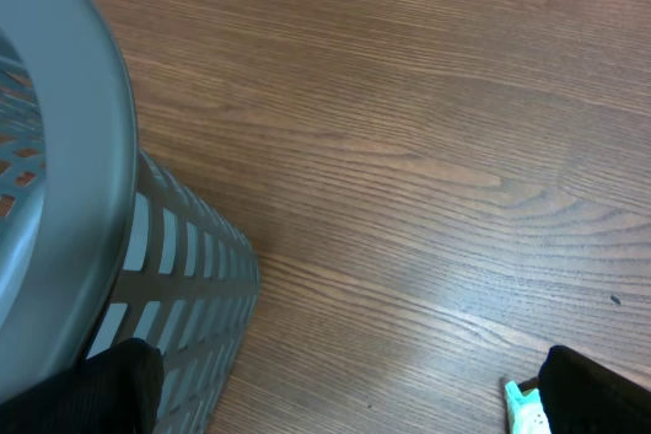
Q1. Relative to the gripper, how far over to the left or right is the grey basket near (x=85, y=232) (mm)? Answer in a sentence.
A1. The arm's lateral step to align the jaws with the grey basket near (x=85, y=232) is 53 mm to the left.

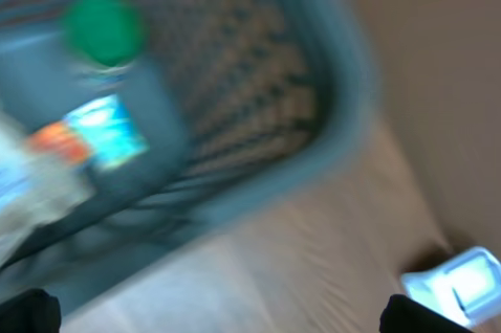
Q2. Relative to the gripper, how far over to the left or right is the grey slotted laundry basket near (x=262, y=79) (mm)? Answer in a sentence.
A2. The arm's lateral step to align the jaws with the grey slotted laundry basket near (x=262, y=79) is 37 mm to the right.

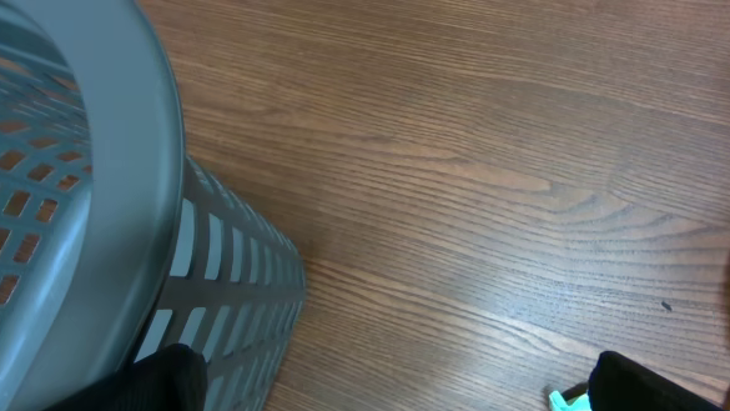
Q3. Relative to the gripper, how far over to the left or right is the grey slotted laundry basket near (x=145, y=264) (mm)? Answer in a sentence.
A3. The arm's lateral step to align the jaws with the grey slotted laundry basket near (x=145, y=264) is 50 mm to the left.

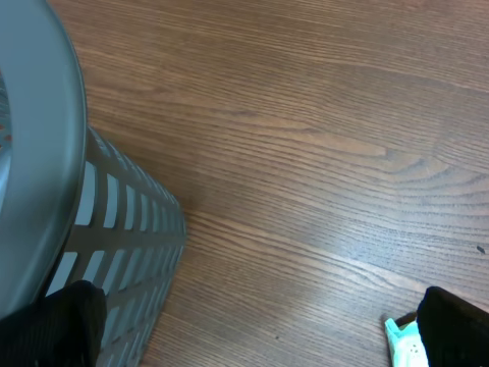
Q4. Relative to the gripper, how far over to the left or right is the grey slotted laundry basket near (x=41, y=193) (mm)? Answer in a sentence.
A4. The arm's lateral step to align the jaws with the grey slotted laundry basket near (x=41, y=193) is 55 mm to the left.

